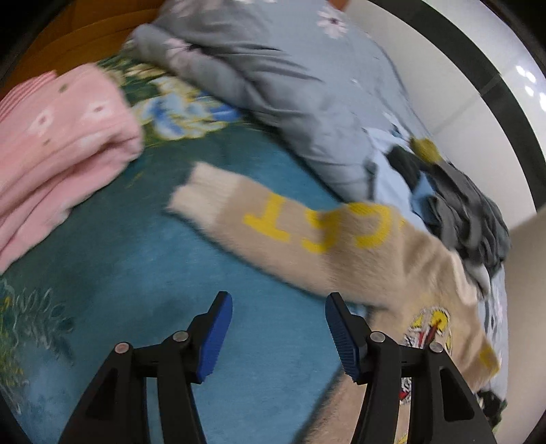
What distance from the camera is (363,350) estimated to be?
6.9cm

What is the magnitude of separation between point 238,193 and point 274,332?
14.7 centimetres

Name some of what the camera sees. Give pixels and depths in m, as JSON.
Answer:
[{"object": "teal floral blanket", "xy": [143, 246], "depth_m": 0.174}]

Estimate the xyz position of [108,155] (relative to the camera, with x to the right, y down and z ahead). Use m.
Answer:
(-0.174, -0.084, 0.152)

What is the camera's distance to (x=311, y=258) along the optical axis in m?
0.216

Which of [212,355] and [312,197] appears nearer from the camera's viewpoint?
[212,355]

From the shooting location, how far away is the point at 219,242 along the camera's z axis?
0.662 feet

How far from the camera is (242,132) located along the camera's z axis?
0.278 m

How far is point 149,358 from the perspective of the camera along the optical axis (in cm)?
6.2

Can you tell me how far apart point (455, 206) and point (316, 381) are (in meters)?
0.374

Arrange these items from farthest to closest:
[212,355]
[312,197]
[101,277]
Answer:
[312,197] > [101,277] > [212,355]

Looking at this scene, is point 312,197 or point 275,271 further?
point 312,197

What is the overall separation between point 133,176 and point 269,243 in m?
0.175

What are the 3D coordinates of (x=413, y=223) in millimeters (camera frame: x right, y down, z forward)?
(212, -22, 271)

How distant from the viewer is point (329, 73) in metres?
0.358

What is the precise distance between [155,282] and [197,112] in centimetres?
25.0

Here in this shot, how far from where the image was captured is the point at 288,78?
0.238m

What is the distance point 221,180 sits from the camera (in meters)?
0.210
